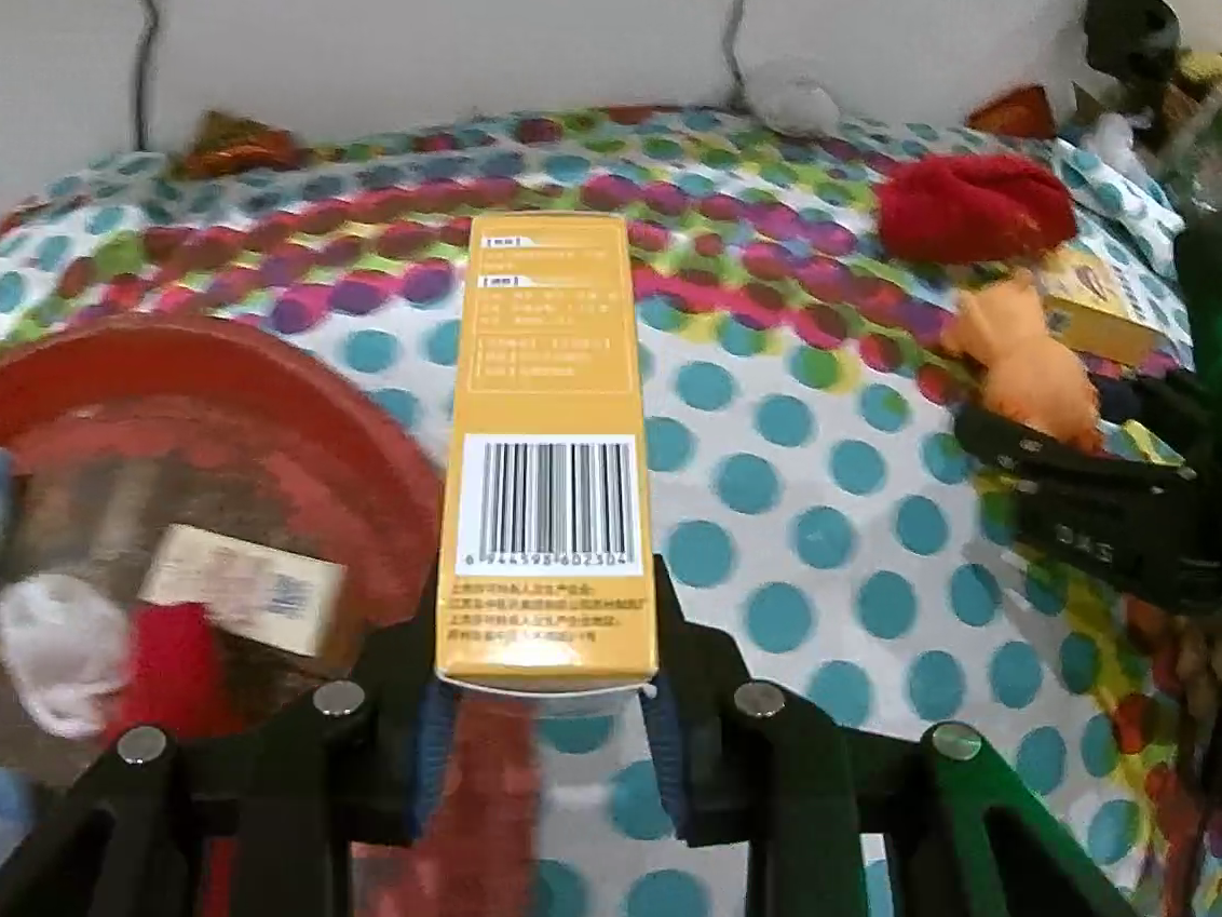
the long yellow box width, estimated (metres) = 0.028
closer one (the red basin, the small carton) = small carton
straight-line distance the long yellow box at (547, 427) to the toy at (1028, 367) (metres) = 0.217
